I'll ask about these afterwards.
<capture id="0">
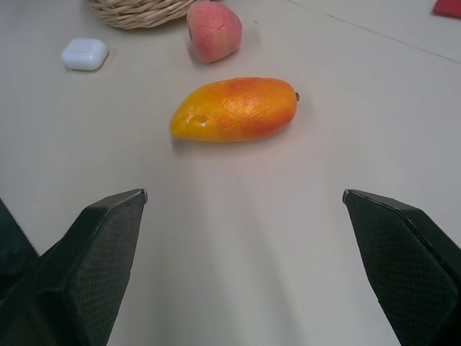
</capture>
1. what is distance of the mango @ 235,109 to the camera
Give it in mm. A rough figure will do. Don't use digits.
Two hundred twenty-nine millimetres.
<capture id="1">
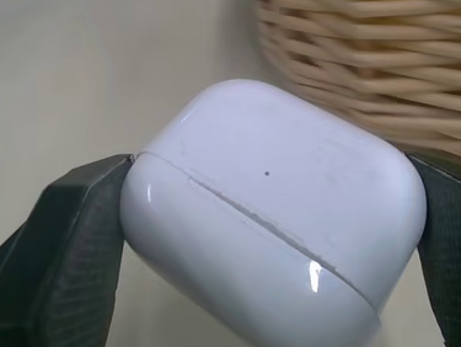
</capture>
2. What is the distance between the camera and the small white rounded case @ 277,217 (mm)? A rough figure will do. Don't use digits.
Seventy-nine millimetres.
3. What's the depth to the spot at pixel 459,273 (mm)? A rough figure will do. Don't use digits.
Seventy-six millimetres.
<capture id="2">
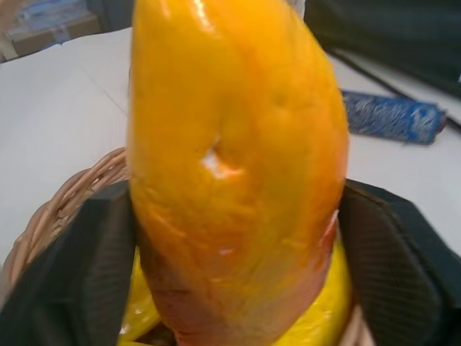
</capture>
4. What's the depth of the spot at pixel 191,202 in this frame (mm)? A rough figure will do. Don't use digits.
Sixty-seven millimetres.
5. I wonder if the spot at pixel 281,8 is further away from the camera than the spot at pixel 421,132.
No.
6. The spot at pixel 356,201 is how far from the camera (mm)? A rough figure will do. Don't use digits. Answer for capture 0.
Ninety-five millimetres.
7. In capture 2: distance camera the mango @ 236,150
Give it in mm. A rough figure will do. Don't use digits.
Sixty-five millimetres.
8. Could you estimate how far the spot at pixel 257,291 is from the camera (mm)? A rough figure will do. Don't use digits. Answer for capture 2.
Eighty millimetres.
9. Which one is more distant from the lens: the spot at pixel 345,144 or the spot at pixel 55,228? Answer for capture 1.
The spot at pixel 345,144.
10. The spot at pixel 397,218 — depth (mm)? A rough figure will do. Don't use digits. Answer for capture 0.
Seventy-one millimetres.
